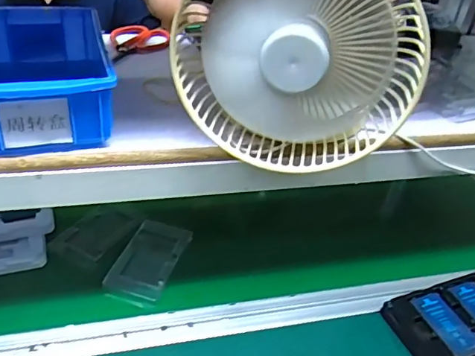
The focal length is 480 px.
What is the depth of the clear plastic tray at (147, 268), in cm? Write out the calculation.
Opposite edges: (169, 224), (126, 302)
Real size ≈ 11.5 cm
Size in the image = √((169 − 126)² + (302 − 224)²) = 89 px
Distance from the camera = focal length × real size / size in the image = 480 × 11.5 / 89 = 62.0 cm
